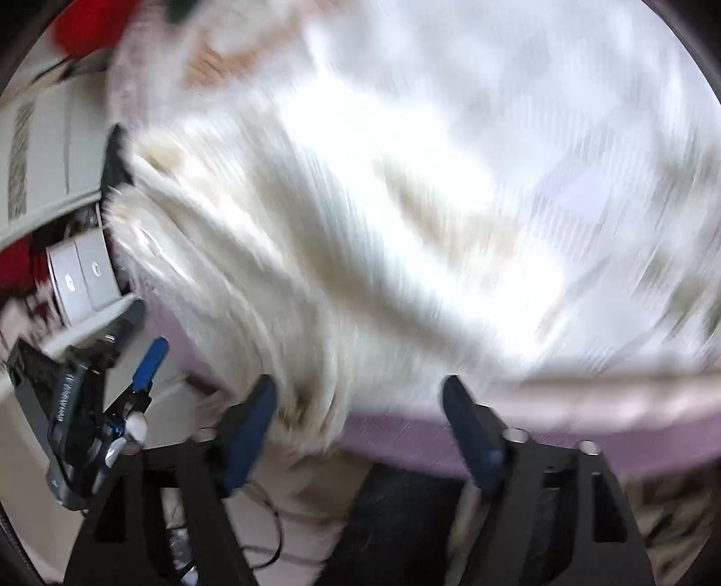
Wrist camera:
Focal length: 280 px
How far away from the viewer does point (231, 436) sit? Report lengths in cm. around 8.0 centimetres
